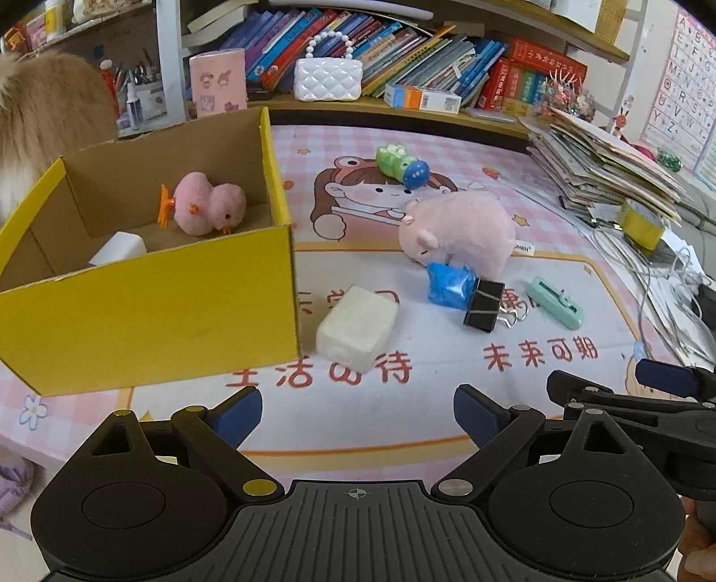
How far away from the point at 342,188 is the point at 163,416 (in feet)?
1.084

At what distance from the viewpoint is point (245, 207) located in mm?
326

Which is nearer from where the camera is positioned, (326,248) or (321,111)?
(326,248)

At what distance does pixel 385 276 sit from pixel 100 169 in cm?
33.0

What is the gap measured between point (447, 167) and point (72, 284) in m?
0.511

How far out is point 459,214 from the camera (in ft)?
0.899

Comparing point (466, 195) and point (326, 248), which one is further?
point (326, 248)

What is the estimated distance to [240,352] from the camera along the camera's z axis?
0.710ft

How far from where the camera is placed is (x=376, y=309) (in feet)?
0.800

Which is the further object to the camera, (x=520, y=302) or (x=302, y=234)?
(x=302, y=234)

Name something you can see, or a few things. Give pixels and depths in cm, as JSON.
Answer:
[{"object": "black binder clip", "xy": [486, 302], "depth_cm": 26.8}, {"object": "white block", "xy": [119, 250], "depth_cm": 26.4}, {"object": "yellow cardboard box", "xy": [148, 314], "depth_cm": 17.1}, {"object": "mint green clip", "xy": [555, 302], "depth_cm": 29.1}, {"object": "pink plush pig", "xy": [459, 231], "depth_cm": 27.5}, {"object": "pink fluffy chick", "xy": [206, 208], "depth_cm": 29.9}]

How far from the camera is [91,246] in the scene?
30.0 centimetres

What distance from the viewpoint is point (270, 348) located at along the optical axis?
8.72 inches

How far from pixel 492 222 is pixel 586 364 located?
6.48 inches

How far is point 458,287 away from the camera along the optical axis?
27.9 centimetres

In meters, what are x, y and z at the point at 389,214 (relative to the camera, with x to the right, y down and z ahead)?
(0.035, -0.111, 0.377)

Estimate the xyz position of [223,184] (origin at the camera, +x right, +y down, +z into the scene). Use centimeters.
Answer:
(-15.1, -13.9, 33.2)

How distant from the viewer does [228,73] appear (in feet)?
1.260
